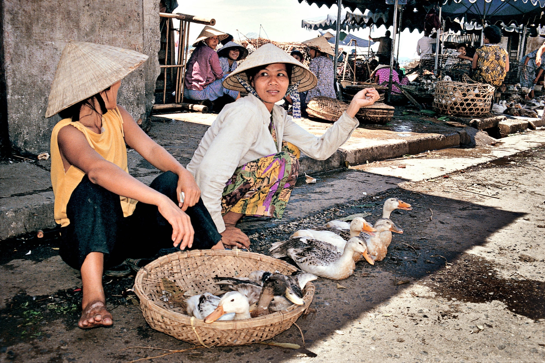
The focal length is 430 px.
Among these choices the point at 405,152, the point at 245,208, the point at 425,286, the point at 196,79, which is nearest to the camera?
the point at 425,286

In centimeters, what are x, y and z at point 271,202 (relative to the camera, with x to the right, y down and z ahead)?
(-1, 15, 313)

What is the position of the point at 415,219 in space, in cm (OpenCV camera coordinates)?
(125, 33, 378)

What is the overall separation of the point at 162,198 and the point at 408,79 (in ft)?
39.7

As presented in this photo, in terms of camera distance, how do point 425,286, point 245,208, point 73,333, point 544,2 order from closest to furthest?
point 73,333
point 425,286
point 245,208
point 544,2

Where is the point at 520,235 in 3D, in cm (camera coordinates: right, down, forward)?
(196, 43, 343)

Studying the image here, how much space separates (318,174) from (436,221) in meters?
1.72

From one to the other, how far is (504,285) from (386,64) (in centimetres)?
1423

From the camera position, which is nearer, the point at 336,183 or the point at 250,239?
the point at 250,239

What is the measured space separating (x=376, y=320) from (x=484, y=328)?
53 centimetres

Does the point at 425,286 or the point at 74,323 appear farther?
the point at 425,286

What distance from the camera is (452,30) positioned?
58.5 ft

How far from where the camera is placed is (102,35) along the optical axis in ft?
13.9

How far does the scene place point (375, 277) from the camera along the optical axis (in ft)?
8.78

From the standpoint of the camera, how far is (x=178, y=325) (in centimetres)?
178

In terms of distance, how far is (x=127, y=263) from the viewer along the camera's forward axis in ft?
8.38

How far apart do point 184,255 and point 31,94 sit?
253cm

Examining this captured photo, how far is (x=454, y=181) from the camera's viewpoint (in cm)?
511

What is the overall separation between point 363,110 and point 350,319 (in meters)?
5.98

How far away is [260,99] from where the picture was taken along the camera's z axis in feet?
9.56

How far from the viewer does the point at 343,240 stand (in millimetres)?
3039

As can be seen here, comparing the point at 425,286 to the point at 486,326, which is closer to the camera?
the point at 486,326

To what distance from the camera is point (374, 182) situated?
16.0 ft
